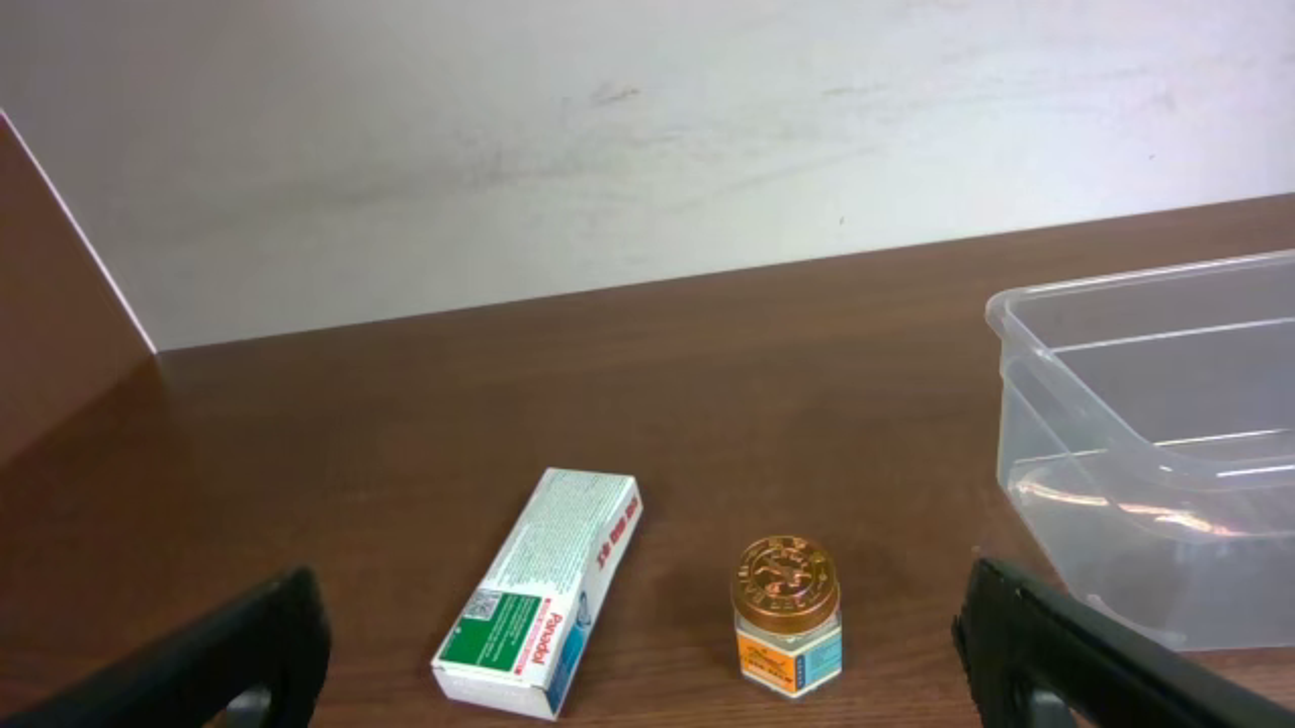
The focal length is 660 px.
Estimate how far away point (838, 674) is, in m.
0.256
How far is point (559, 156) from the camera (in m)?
0.574
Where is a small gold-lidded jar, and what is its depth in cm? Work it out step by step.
Location: (784, 577)
Edges: (735, 619), (838, 613)
Span in the image = √((838 − 735)² + (619 − 613)²) = 103 px
Physical span ≈ 3.7 cm
Depth = focal length × physical span ÷ span in the image = 660 × 3.7 ÷ 103 = 23.7 cm
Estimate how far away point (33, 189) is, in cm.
58.0
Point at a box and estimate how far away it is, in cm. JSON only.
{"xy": [506, 660], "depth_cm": 25.1}
